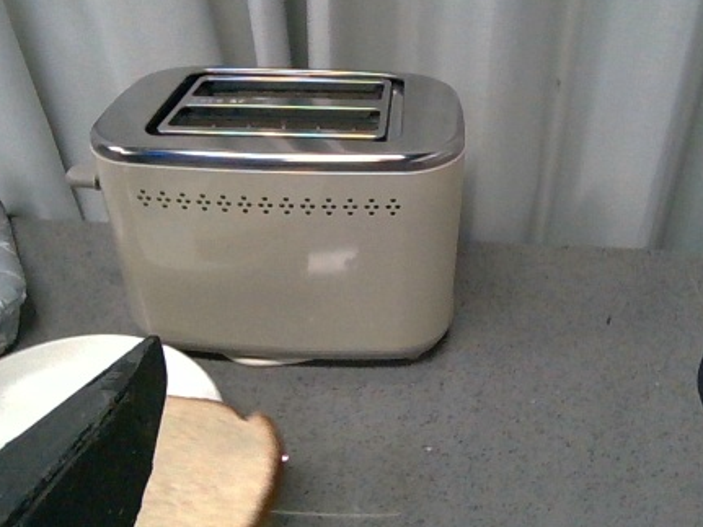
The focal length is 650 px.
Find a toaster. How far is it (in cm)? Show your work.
Pixel: (284, 201)
Edges: (108, 211), (459, 217)
Apparent span = sqrt((459 - 108)**2 + (217 - 211)**2) = 351 px
Physical span ~ 23.5 cm
Depth = focal length * physical span / apparent span = 650 * 23.5 / 351 = 43.5 cm
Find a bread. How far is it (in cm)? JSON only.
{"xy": [211, 493], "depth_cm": 31.6}
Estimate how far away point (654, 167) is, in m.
0.590
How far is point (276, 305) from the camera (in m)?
0.454
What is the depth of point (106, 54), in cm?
59.0
